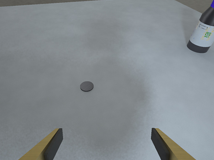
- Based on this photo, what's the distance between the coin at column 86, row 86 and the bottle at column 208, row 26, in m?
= 0.250
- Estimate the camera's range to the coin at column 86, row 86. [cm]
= 21.8
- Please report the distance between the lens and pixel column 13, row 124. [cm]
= 17.3
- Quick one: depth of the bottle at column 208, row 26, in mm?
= 259
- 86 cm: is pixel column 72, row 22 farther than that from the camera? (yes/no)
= No.
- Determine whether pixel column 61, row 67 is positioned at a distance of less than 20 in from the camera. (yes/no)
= Yes.
